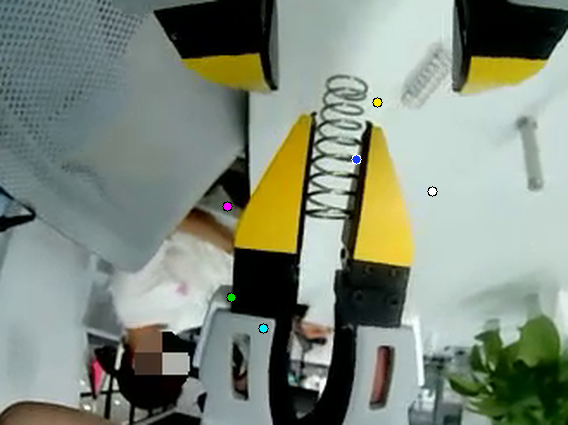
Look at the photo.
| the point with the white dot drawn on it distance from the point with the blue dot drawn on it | 10.0 inches |
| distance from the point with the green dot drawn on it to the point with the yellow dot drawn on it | 7.7 inches |
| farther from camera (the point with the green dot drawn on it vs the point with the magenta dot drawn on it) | the point with the magenta dot drawn on it |
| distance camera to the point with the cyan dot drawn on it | 4.6 inches |
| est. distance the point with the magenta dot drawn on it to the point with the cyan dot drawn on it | 34.3 inches |
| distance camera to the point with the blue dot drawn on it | 4.8 inches |
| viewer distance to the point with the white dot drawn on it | 13.6 inches |
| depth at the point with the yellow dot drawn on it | 10.1 inches |
